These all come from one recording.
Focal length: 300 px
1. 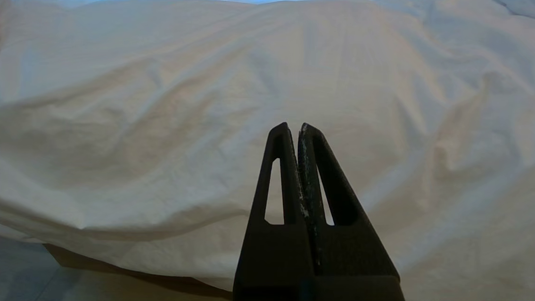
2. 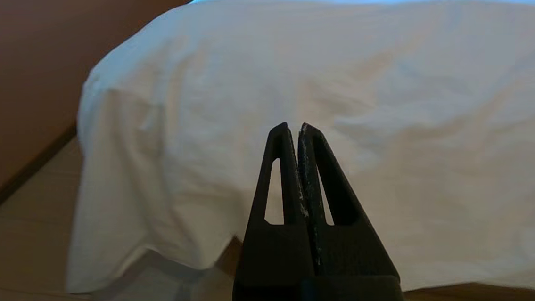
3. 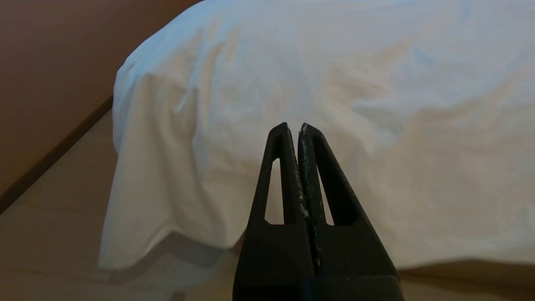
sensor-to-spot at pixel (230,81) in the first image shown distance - 38.4 cm
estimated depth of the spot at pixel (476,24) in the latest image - 48.0 cm
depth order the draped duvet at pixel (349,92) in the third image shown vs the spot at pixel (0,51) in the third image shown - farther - The spot at pixel (0,51) in the third image shown
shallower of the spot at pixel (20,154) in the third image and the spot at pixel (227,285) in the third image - The spot at pixel (227,285) in the third image
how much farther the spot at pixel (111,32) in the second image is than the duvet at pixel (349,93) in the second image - 107.2 cm
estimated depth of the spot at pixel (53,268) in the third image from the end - 83.4 cm
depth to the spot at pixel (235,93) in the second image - 38.3 cm
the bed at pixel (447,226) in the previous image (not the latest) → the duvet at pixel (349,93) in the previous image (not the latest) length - 21.8 cm
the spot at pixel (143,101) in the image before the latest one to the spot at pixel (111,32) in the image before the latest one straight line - 130.8 cm
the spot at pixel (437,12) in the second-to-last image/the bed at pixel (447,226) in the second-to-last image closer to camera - The bed at pixel (447,226) in the second-to-last image
